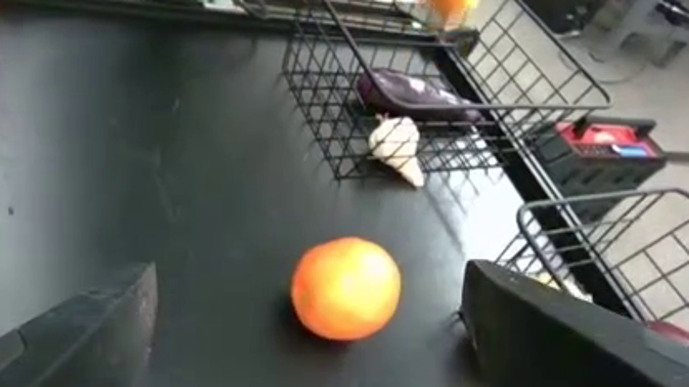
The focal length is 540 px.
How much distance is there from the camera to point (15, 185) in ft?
1.242

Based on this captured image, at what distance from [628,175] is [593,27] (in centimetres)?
193.2

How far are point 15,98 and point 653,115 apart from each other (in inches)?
116.76

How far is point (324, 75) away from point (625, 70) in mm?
2897

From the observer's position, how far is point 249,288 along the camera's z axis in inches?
16.12

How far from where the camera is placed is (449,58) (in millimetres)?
733

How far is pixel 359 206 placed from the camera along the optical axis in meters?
0.515

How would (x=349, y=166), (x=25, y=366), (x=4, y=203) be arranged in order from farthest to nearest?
1. (x=349, y=166)
2. (x=4, y=203)
3. (x=25, y=366)

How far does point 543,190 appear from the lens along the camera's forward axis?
62.1 centimetres

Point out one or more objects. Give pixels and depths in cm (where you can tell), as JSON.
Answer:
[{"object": "garlic", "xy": [395, 145], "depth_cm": 54.0}, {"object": "purple eggplant", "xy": [412, 93]}]

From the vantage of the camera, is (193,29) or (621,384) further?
(193,29)

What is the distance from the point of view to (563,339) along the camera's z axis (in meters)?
0.082

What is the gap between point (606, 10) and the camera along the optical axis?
10.929 feet

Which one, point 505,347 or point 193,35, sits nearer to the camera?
point 505,347

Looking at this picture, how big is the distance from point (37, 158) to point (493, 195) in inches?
17.85

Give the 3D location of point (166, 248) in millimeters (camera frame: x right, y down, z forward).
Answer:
(-136, 42, 400)

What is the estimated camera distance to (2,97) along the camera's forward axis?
423mm

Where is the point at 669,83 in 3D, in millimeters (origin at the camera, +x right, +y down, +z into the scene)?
(1728, -587, 3152)
